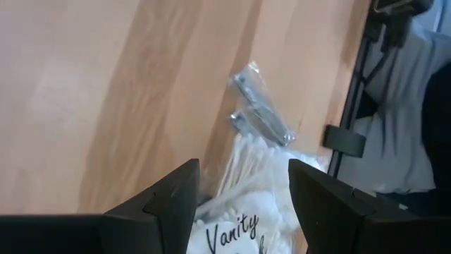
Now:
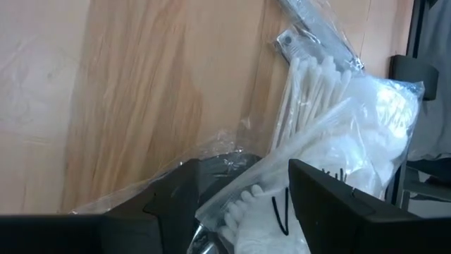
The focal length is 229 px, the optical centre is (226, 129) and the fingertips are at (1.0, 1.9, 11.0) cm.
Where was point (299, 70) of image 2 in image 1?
[240, 143]
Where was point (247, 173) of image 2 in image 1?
[200, 209]
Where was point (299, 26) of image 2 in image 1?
[249, 107]
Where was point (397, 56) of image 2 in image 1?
[329, 127]
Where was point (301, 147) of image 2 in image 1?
[237, 195]
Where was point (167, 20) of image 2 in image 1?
[155, 103]
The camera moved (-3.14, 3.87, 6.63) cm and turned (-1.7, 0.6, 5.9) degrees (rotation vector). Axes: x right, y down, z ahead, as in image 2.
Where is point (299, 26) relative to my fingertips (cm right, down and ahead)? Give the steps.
In image 1: (249, 107)
Lens distortion: small
Corrected for the turn = (249, 107) rotated by (1.7, -0.6, -5.9) degrees = (244, 98)
Shift in y = 98 − 26 = 72 px
Pixels from centre = 98 − 129 = -31 px
Depth = (focal length × move down − pixels from centre × move ahead) / shift = (229 × 3.87 − (-31) × 6.63) / 72 = (886.23 − (-205.53)) / 72 = 1091.76 / 72 = 15.2 cm
Right of the camera = (x − centre x) × depth / focal length = (299 − 226) × 15.2 / 229 = 4.8 cm
Down from the camera = (y − centre y) × depth / focal length = (26 − 129) × 15.2 / 229 = -6.8 cm
Offset = (right, down, depth) − fingertips = (4.8, -6.8, 15.2) − (1.0, 1.9, 11.0) = (3.8, -8.7, 4.2) cm
Between the fingers? no
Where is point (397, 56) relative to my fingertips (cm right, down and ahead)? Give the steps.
In image 1: (329, 127)
Lens distortion: small
Corrected for the turn = (329, 127) rotated by (1.7, -0.6, -5.9) degrees = (325, 110)
Shift in x = 325 − 397 = -72 px
Pixels from centre = 325 − 226 = 99 px
Depth = (focal length × move right − pixels from centre × move ahead) / shift = (229 × (-3.14) − 99 × 6.63) / (-72) = (-719.06 − 656.37) / (-72) = -1375.43 / (-72) = 19.1 cm
Right of the camera ≈ 14.4 cm
Down from the camera ≈ -6.2 cm
Offset = (right, down, depth) − fingertips = (14.4, -6.2, 19.1) − (1.0, 1.9, 11.0) = (13.4, -8.1, 8.1) cm
Between the fingers? no
